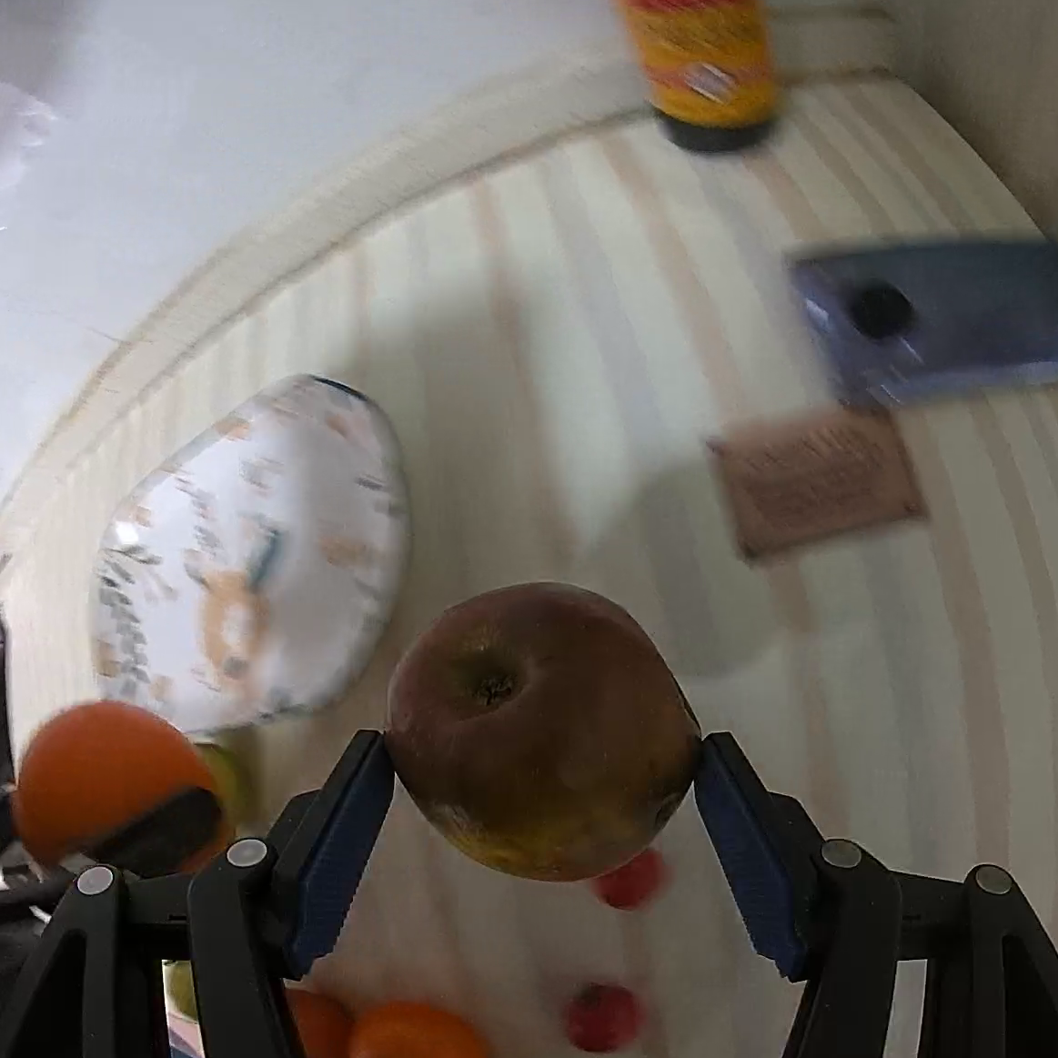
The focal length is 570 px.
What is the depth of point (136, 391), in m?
0.339
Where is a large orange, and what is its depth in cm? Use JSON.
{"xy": [98, 763], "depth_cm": 12.2}
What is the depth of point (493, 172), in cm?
24.0
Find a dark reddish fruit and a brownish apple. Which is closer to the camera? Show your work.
Dark reddish fruit: at (603, 1018), depth ≈ 16.4 cm
Brownish apple: at (543, 730), depth ≈ 9.1 cm
Compare the depths: 9.1 < 16.4
Closer: brownish apple
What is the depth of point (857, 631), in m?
0.166
